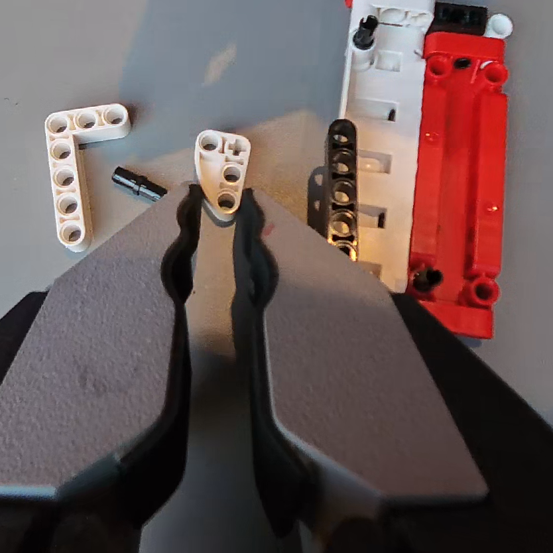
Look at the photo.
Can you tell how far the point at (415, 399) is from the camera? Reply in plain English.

The photo places the point at (415, 399) at a depth of 79 mm.

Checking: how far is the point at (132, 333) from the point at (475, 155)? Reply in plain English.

The point at (132, 333) and the point at (475, 155) are 116 mm apart.

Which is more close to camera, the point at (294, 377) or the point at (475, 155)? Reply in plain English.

In this photo, of the point at (294, 377) and the point at (475, 155), the one closer to the camera is the point at (294, 377).

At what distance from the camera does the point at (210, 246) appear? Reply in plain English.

The point at (210, 246) has a depth from the camera of 150 mm.

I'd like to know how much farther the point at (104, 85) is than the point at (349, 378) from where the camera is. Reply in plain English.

The camera's distance to the point at (104, 85) is greater than its distance to the point at (349, 378) by 73 mm.

